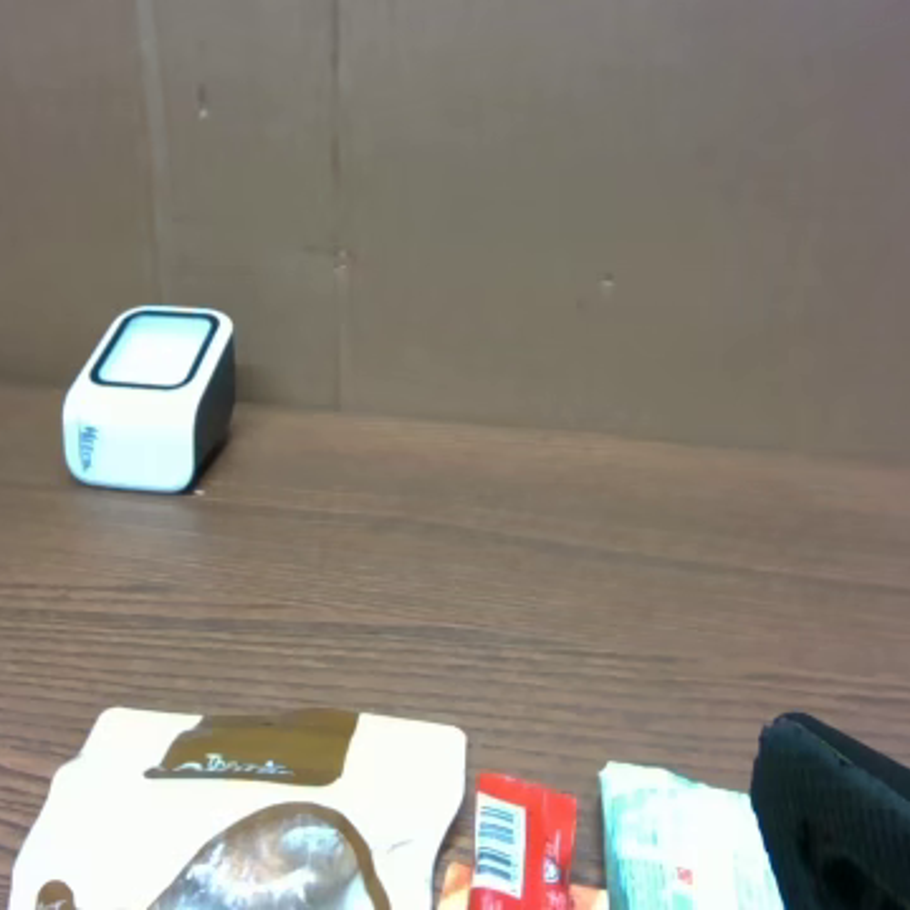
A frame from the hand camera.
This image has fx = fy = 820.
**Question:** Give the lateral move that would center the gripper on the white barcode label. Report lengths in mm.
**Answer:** right by 42 millimeters

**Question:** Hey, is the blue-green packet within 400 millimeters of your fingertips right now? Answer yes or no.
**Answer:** yes

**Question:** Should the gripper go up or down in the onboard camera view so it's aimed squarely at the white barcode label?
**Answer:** down

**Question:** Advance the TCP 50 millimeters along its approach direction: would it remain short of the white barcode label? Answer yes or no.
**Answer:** yes

